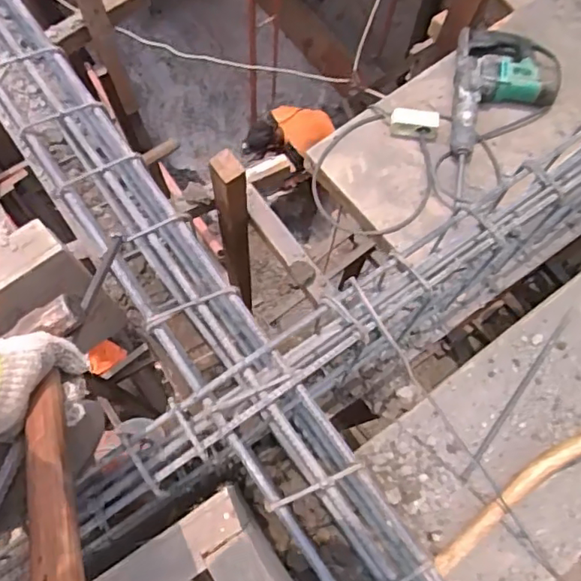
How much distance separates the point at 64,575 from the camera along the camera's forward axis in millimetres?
419

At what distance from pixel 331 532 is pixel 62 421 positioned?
0.641m

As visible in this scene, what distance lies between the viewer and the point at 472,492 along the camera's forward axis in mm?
1070

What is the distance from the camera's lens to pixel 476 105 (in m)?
1.265

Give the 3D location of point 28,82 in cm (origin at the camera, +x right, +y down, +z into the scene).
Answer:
(-61.9, -49.2, 131.5)

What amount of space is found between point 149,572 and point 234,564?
0.111 m

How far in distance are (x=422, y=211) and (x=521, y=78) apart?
383mm

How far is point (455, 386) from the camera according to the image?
1.150 metres

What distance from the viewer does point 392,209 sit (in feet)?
4.084

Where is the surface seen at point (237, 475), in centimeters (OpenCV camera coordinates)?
(-10.5, 36.7, 110.4)

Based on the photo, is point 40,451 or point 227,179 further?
point 227,179

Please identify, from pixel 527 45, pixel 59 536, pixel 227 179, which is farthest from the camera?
pixel 527 45

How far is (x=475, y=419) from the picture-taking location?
1.125 m

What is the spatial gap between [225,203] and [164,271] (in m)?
0.207

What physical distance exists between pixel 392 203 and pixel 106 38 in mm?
919

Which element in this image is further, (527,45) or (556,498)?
(527,45)

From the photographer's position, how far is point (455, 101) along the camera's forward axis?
129.4 cm

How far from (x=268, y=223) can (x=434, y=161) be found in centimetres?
41.2

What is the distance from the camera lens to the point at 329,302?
0.825 m

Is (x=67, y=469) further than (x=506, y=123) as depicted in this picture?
No

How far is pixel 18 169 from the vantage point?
253.5cm

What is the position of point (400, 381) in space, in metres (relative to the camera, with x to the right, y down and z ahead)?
(0.236, 0.196, 1.196)

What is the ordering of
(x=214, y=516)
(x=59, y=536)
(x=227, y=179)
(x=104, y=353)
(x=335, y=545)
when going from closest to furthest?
(x=59, y=536) → (x=214, y=516) → (x=335, y=545) → (x=227, y=179) → (x=104, y=353)
